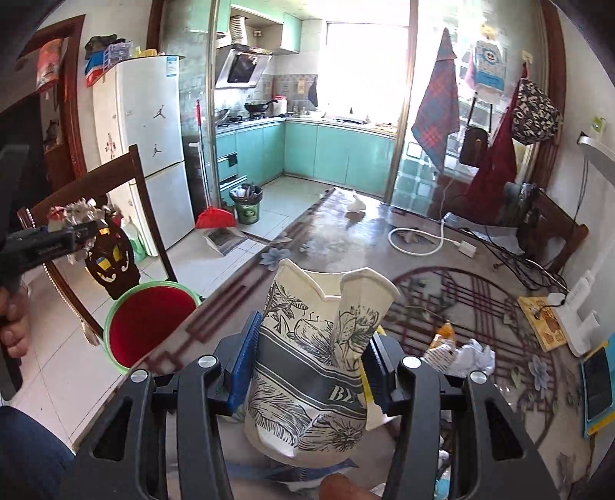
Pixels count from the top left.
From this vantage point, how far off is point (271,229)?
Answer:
190.8 centimeters
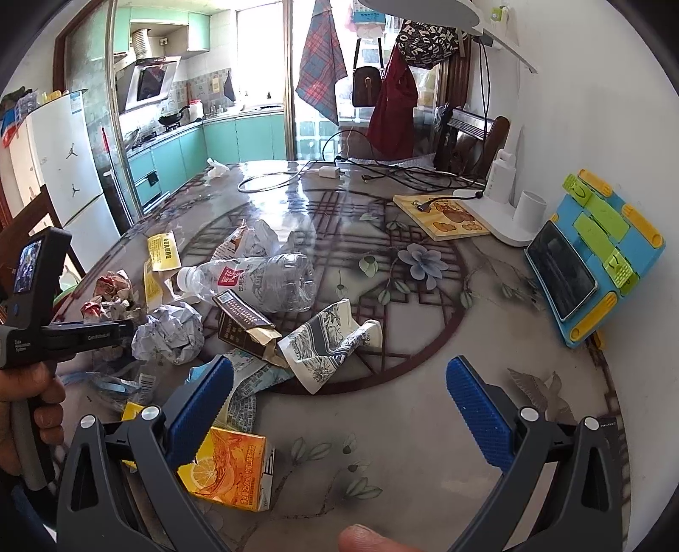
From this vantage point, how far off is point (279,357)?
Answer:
21.0 centimeters
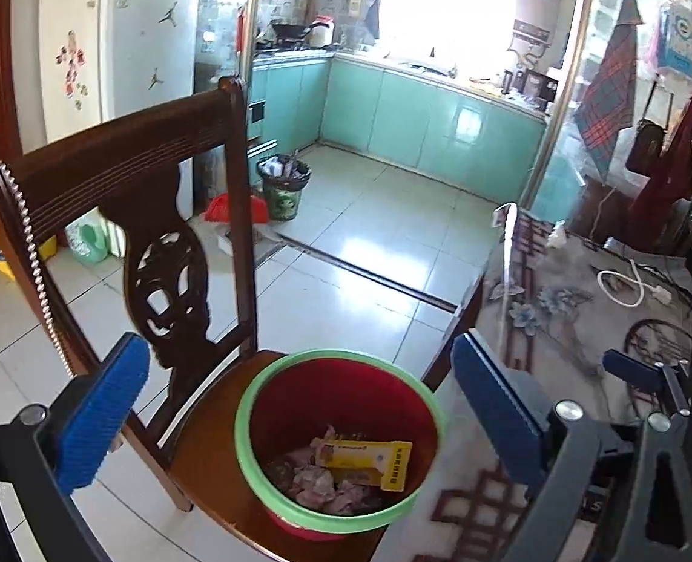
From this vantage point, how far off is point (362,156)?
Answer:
281.9 centimeters
